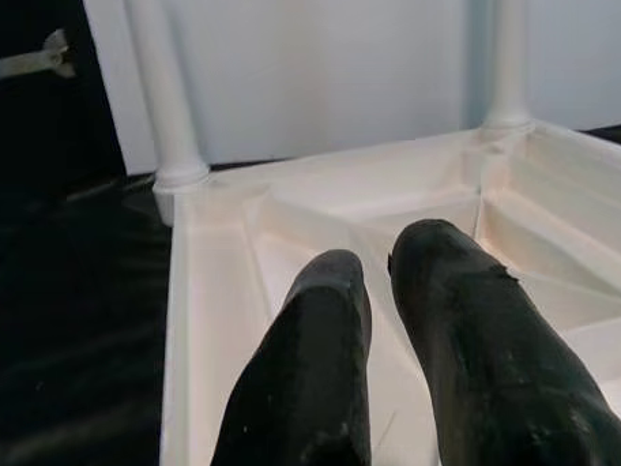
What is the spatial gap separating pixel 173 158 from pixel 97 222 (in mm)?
110

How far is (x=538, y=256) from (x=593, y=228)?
4.7cm

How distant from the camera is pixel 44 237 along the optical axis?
522 millimetres

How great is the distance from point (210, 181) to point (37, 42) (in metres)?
0.33

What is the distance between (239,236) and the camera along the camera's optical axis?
442mm

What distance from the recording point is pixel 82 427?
26.7 cm

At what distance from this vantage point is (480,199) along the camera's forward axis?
1.467ft

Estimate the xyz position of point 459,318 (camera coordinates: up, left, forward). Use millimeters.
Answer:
(-11, -19, 69)

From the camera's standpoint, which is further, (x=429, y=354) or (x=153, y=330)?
(x=153, y=330)

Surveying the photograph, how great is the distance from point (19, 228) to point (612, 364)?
0.53 m

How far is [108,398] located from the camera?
0.928 feet

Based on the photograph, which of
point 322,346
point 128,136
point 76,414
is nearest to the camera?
point 322,346

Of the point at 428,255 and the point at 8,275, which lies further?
the point at 8,275

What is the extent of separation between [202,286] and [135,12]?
222mm

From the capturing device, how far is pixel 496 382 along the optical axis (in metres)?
0.06

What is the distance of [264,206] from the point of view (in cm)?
47.8

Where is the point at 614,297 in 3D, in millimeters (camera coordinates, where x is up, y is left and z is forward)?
(-36, -169, 301)

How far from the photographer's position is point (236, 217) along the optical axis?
0.46 meters

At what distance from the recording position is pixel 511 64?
1.640 ft

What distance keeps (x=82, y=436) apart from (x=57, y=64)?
1.698 feet

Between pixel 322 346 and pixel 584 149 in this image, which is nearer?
pixel 322 346

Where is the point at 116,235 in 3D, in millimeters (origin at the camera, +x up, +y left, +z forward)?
(-2, 172, 502)

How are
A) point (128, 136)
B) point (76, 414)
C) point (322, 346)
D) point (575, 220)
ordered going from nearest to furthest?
1. point (322, 346)
2. point (76, 414)
3. point (575, 220)
4. point (128, 136)
